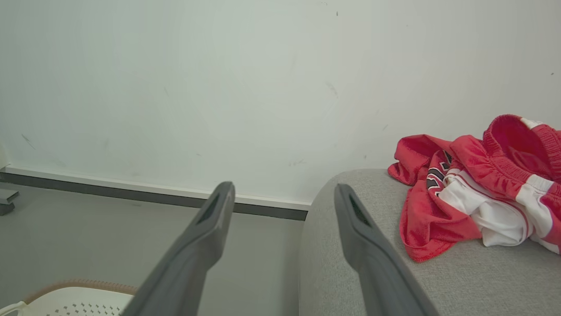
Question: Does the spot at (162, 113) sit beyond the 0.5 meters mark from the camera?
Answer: Yes.

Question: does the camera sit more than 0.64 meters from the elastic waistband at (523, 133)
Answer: No.

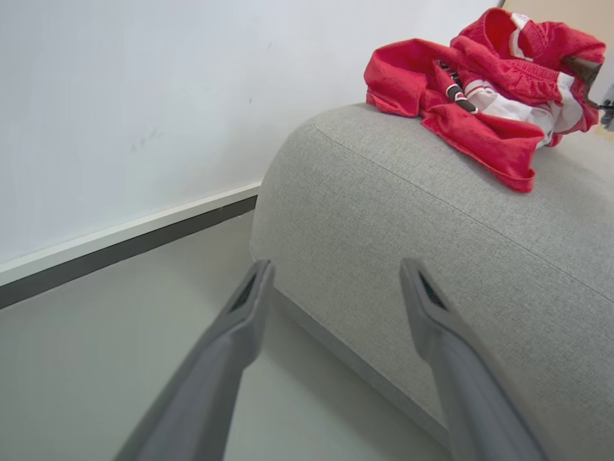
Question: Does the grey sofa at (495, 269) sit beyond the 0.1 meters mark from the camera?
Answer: Yes.

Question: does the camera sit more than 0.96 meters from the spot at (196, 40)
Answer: No.

